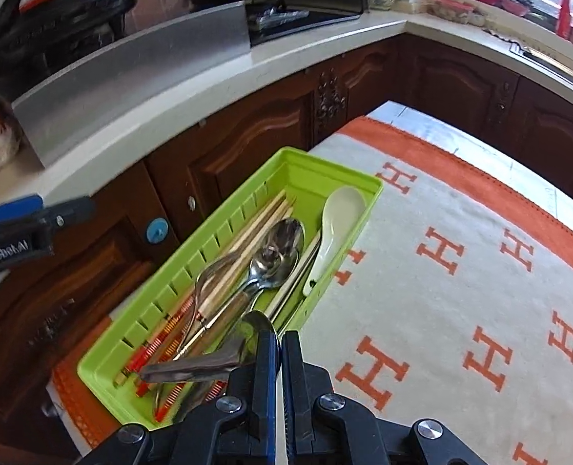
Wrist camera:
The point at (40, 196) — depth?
I'd say 22.2 centimetres.

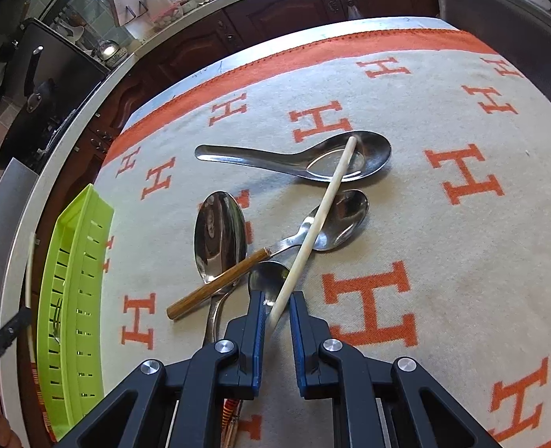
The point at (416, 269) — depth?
I'd say 10.9 centimetres.

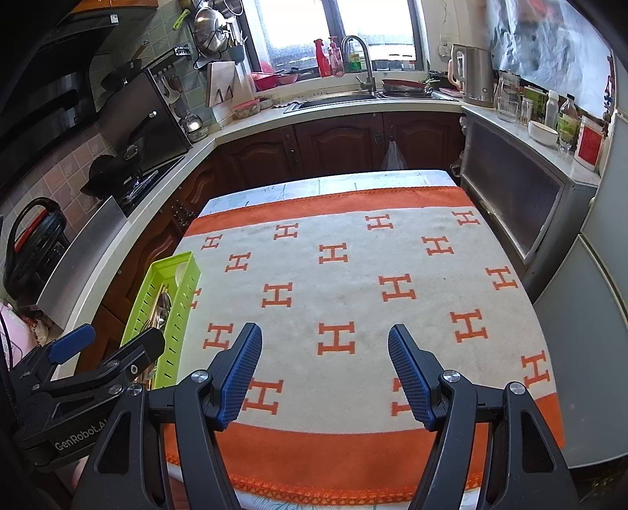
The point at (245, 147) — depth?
I'd say 90.5 centimetres.

